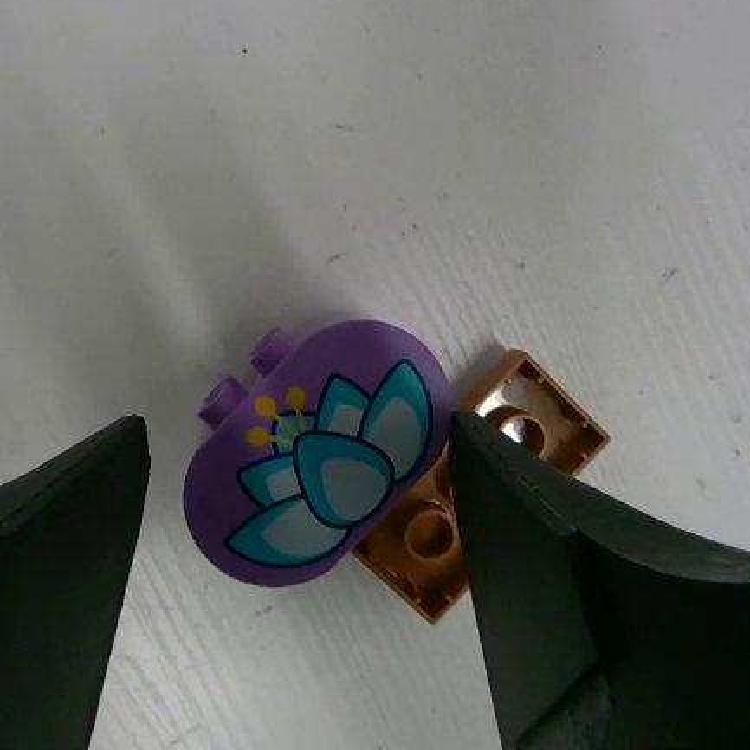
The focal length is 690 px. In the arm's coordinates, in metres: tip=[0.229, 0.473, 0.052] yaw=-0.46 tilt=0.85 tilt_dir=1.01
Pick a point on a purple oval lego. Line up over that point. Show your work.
Purple oval lego: pixel (316, 447)
Spot straight below the gripper: (298, 427)
Offset right in the picture ≈ 0.003 m
Offset up in the picture ≈ -0.003 m
Picture right, in the arm's axes = (cos(yaw), sin(yaw)) = (cos(-0.46), sin(-0.46)) = (0.896, -0.444)
Picture up, in the arm's axes = (-sin(yaw), cos(yaw)) = (0.444, 0.896)
Move = offset right · picture right + offset up · picture up = 0.003 · (0.896, -0.444) + (-0.003) · (0.444, 0.896) = (0.001, -0.004) m
Target = tip + move = (0.229, 0.473) + (0.001, -0.004) = (0.230, 0.469) m
Distance to move = √(0.001² + (-0.004)²) = 0.004 m
Lined up already (within 0.02 m)? 0.004 < 0.02, so yes
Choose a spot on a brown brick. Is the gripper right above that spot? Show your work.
Brown brick: pixel (536, 416)
Spot straight below the gripper: (298, 427)
Offset right in the picture ≈ 0.060 m
Offset up in the picture ≈ -0.002 m
Picture right, in the arm's axes = (cos(yaw), sin(yaw)) = (cos(-0.46), sin(-0.46)) = (0.896, -0.444)
Picture up, in the arm's axes = (-sin(yaw), cos(yaw)) = (0.444, 0.896)
Move = offset right · picture right + offset up · picture up = 0.060 · (0.896, -0.444) + (-0.002) · (0.444, 0.896) = (0.053, -0.028) m
Target = tip + move = (0.229, 0.473) + (0.053, -0.028) = (0.282, 0.445) m
Distance to move = √(0.053² + (-0.028)²) = 0.060 m
Lined up (within 0.02 m)? 0.060 ≥ 0.02, so no
